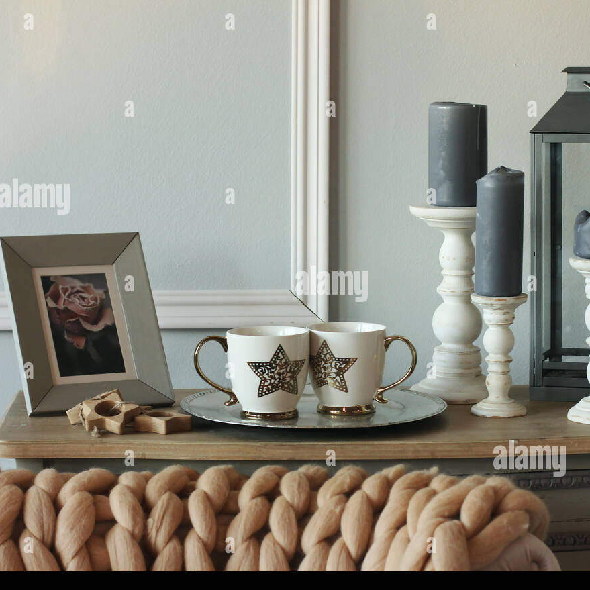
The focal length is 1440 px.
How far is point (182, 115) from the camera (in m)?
1.786
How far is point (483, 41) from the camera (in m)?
1.784
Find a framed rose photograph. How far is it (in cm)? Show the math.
Pixel: (83, 319)
Opposite edges: (41, 235), (127, 400)
Span in the image = sqrt((127 - 41)^2 + (400 - 235)^2) = 186 px
Physical span ≈ 21.1 cm
Depth = focal length * physical span / span in the image = 1440 * 21.1 / 186 = 163.4 cm
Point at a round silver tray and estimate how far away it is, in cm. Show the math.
Pixel: (313, 418)
Opposite edges: (185, 410), (444, 407)
Span in the image = sqrt((444 - 185)^2 + (410 - 407)^2) = 259 px
Physical span ≈ 28.5 cm
Depth = focal length * physical span / span in the image = 1440 * 28.5 / 259 = 158.5 cm
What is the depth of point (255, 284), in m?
1.820
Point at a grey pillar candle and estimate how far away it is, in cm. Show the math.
Pixel: (499, 233)
Opposite edges: (497, 295), (502, 166)
Span in the image = sqrt((502 - 497)^2 + (295 - 166)^2) = 129 px
Physical span ≈ 14.1 cm
Depth = focal length * physical span / span in the image = 1440 * 14.1 / 129 = 157.4 cm
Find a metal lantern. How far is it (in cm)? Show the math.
Pixel: (558, 195)
Opposite edges: (570, 400), (589, 67)
Span in the image = sqrt((589 - 570)^2 + (400 - 67)^2) = 334 px
Physical span ≈ 38.2 cm
Depth = focal length * physical span / span in the image = 1440 * 38.2 / 334 = 164.7 cm
